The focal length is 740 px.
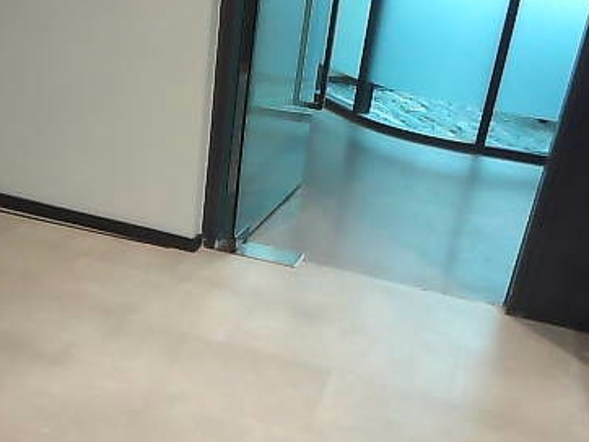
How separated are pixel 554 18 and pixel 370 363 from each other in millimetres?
1800

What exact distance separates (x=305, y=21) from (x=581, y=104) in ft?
4.032

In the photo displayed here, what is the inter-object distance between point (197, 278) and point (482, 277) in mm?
1063

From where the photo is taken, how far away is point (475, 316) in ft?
7.905

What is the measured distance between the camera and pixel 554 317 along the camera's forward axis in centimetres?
241.2

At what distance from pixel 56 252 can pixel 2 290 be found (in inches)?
13.10

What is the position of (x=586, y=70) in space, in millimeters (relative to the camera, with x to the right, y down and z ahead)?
(819, -419, 2175)

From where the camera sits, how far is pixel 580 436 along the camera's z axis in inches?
71.71

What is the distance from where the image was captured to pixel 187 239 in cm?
261.6

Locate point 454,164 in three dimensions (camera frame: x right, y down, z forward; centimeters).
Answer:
(85.8, -29.7, 405.7)

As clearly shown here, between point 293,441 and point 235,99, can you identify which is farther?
point 235,99

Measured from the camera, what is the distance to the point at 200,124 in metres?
2.474

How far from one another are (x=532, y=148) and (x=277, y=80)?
4.170ft

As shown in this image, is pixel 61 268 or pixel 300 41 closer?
pixel 61 268

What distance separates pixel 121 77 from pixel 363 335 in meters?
1.179

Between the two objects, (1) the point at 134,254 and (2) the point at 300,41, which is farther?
(2) the point at 300,41

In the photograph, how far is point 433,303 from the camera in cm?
246.6

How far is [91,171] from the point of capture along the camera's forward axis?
104.06 inches

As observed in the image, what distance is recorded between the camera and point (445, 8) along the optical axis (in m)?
3.243

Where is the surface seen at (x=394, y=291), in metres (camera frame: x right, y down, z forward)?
(0.339, 0.241, 2.513)

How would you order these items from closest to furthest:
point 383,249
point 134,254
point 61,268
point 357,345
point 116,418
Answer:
point 116,418 < point 357,345 < point 61,268 < point 134,254 < point 383,249

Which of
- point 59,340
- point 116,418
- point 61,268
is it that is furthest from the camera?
point 61,268

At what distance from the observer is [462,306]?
2.481 m
